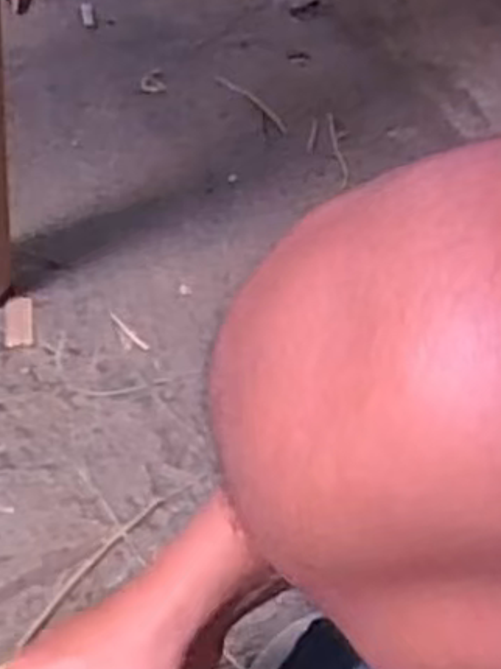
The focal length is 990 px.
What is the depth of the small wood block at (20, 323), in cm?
77.4
